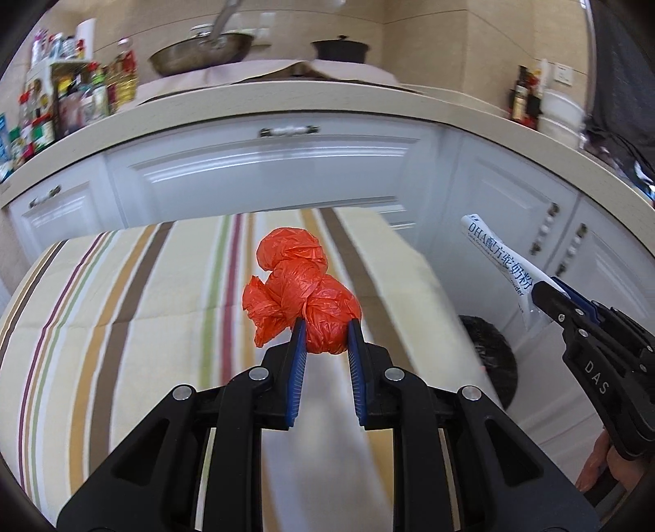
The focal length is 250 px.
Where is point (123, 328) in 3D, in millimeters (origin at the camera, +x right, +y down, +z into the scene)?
(-230, 72, 207)

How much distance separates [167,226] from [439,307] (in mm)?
435

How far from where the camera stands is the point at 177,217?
47.2cm

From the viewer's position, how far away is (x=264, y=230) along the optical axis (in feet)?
1.201

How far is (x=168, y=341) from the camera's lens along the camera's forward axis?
20.6 cm

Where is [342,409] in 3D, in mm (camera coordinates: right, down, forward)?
(10, 113, 175)

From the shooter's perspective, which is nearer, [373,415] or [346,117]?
[373,415]

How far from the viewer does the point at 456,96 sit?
22.44 inches

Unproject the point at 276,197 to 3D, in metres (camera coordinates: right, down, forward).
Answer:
(-0.114, -0.148, 0.532)

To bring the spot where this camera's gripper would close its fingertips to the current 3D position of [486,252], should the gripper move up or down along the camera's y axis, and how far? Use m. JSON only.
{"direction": "up", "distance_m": 0.045}

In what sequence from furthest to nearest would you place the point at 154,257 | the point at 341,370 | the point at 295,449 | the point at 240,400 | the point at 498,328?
the point at 498,328 → the point at 154,257 → the point at 341,370 → the point at 295,449 → the point at 240,400

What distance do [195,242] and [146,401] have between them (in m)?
0.243

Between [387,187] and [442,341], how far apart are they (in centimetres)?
48.6

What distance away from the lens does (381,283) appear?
0.950 ft

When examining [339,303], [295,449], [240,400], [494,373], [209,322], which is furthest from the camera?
[494,373]

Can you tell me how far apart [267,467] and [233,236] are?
0.303m

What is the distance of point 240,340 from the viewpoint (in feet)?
0.720

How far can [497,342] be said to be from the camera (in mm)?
493

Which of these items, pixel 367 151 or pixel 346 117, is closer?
pixel 346 117

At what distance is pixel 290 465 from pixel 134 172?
545 mm

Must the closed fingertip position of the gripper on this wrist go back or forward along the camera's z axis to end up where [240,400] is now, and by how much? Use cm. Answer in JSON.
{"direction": "back", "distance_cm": 6.7}

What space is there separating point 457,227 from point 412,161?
0.216 meters

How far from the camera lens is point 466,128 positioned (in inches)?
18.58

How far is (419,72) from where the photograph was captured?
676mm

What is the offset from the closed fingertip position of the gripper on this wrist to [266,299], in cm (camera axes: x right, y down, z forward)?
(-3.5, -1.5, 0.7)

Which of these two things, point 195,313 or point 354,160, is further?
point 354,160

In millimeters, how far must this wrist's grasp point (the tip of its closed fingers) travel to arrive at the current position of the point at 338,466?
110
